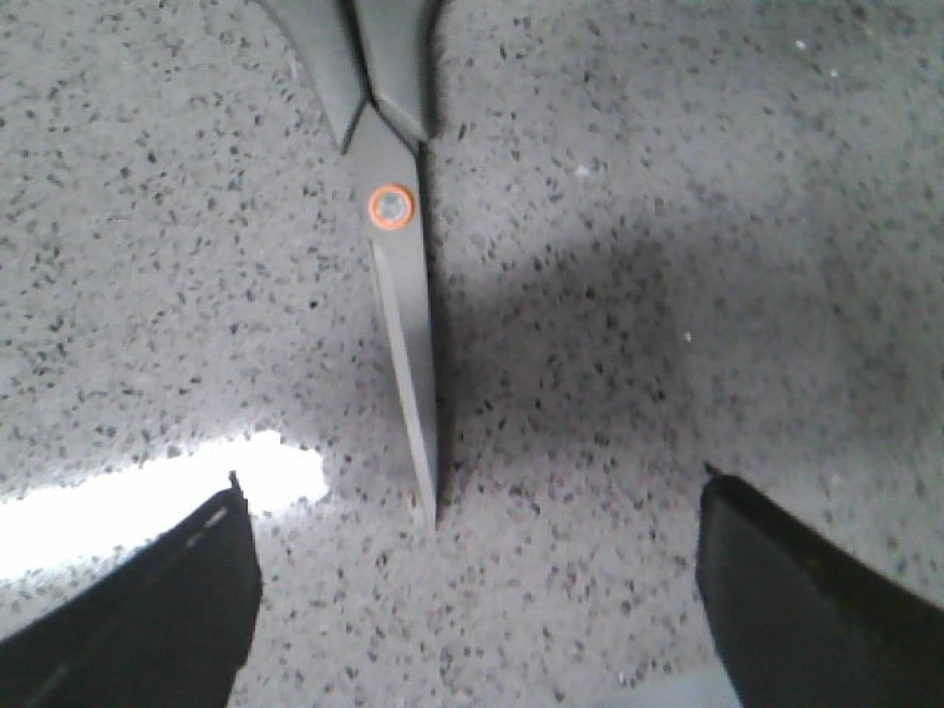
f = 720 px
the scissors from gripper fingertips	121 mm
